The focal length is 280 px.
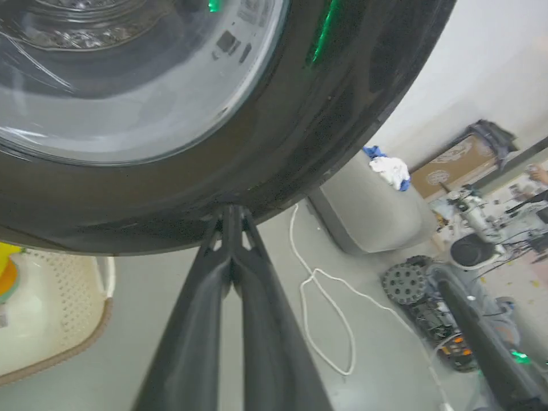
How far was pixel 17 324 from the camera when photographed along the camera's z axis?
375 millimetres

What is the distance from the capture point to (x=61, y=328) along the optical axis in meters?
0.41

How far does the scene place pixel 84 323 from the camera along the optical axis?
1.298 ft

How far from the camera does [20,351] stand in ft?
1.19

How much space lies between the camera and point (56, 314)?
41.4 cm

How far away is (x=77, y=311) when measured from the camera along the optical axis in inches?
16.00

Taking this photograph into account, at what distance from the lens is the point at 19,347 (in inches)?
14.31

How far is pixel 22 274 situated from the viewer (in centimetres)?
37.6
